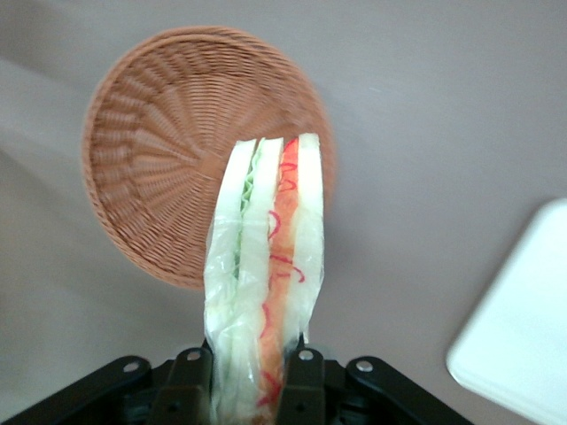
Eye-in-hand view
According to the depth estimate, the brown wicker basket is 426 mm from the camera.
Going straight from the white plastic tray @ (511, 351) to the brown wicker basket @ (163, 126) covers 527 mm.
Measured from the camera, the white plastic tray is 438 mm away.
